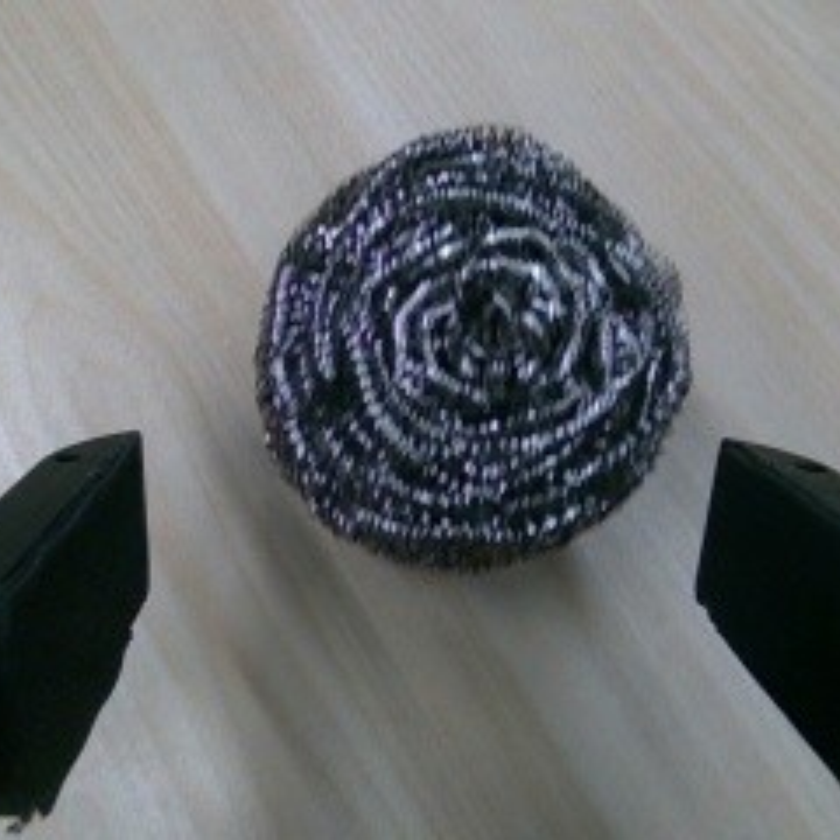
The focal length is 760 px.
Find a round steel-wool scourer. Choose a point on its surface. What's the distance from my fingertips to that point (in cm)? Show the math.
Where the fingertips would meet: at (409, 464), depth ~ 11.2 cm
Round steel-wool scourer: at (474, 341), depth ~ 9.4 cm
Forward = object depth - fingertip depth = 9.4 - 11.2 = -1.8 cm
Right of the fingertips ~ 0.7 cm
Down from the fingertips ~ -1.6 cm
Straight-line distance = sqrt(forward**2 + right**2 + down**2) = sqrt((-1.8)**2 + 0.7**2 + (-1.6)**2) = 2.5 cm
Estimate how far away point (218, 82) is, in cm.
14.5
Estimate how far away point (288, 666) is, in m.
0.126
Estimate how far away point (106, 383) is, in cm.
13.4
